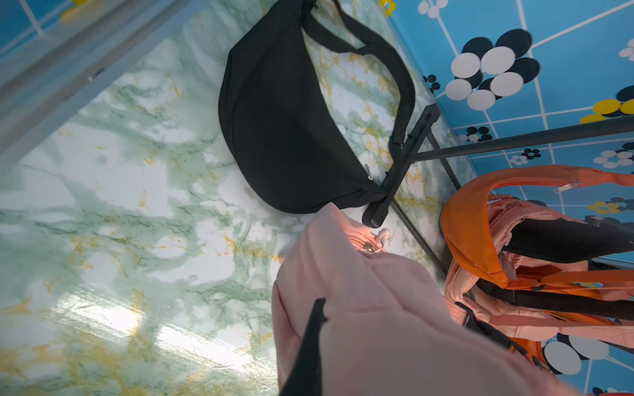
For the point at (140, 157) versus the black bag near (285, 130), closer to the camera is the point at (140, 157).
In camera coordinates, the point at (275, 244) has a depth of 31.7 centimeters.
Of the two, the point at (301, 28) and the point at (201, 176), the farther is the point at (301, 28).
Between the point at (550, 16) and the point at (103, 164), the lens is nearest to the point at (103, 164).
The point at (550, 16) and the black bag near (285, 130) sit about 46.0 centimeters from each other.
From the viewpoint of this photo, the point at (461, 96) is 53.3 centimeters away.
The point at (140, 157) and the point at (301, 28) are 27.2 centimeters apart.
